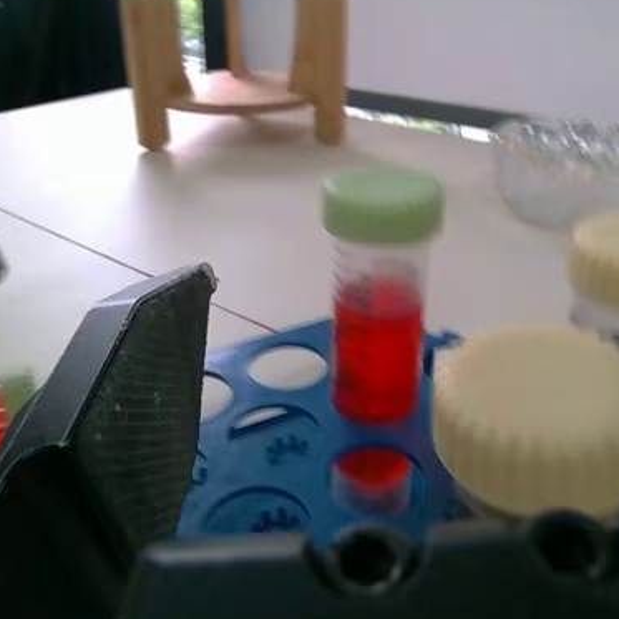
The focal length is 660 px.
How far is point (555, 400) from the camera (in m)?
0.11
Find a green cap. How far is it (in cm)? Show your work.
Pixel: (382, 206)
Endpoints: (324, 205), (443, 205)
Apparent size = 443 - 324 = 119 px
True size ≈ 3.0 cm
Distance = focal length * true size / apparent size = 660 * 3.0 / 119 = 16.6 cm
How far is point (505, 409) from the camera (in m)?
0.11
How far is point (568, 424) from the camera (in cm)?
10.7
